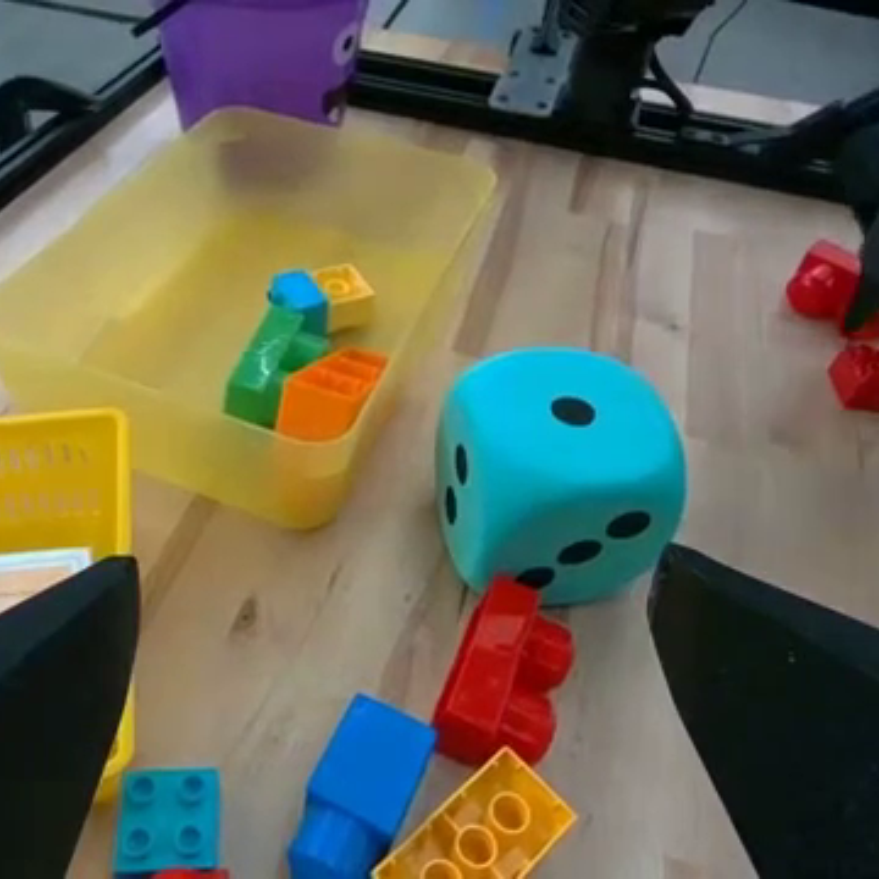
Moving the blue brick at x=374, y=760 only sideways to close the gap with the teal die at x=557, y=440, does it go right or left?
=> right
Starting above the teal die at x=557, y=440, does the gripper need to move left in the image to reach the blue brick at x=374, y=760?
=> yes
